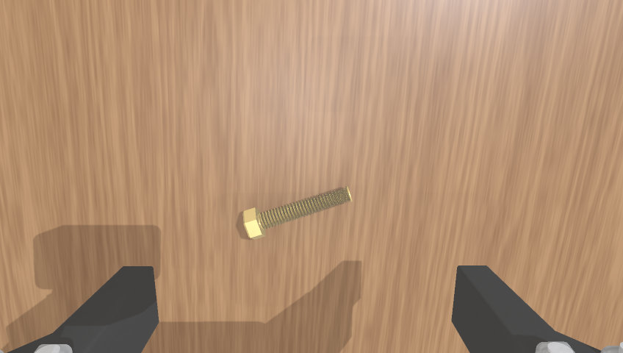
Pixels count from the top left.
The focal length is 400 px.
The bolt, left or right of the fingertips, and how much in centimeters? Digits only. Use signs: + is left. +0.7
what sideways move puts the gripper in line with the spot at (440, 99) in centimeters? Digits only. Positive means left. -5.9
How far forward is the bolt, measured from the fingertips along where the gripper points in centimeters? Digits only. 5.4
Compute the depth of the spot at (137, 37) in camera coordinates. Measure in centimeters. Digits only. 16.6
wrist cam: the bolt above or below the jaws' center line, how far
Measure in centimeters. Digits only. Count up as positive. +0.8
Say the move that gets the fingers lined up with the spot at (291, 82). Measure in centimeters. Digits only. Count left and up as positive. (+0.6, +6.3)
